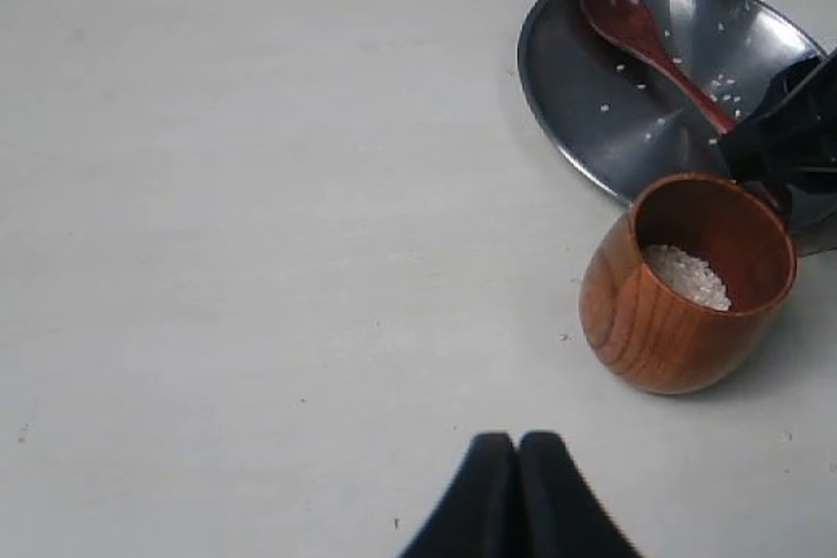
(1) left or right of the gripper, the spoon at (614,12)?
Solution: Right
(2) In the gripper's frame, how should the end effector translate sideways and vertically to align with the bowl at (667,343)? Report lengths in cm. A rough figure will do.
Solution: 6 cm to the right, then 5 cm down
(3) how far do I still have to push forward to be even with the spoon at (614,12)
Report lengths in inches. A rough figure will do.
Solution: 15 in
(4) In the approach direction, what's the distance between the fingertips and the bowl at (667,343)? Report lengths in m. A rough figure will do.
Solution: 0.17 m
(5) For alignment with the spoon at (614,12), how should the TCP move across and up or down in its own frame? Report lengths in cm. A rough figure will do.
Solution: 6 cm to the right, then 6 cm up
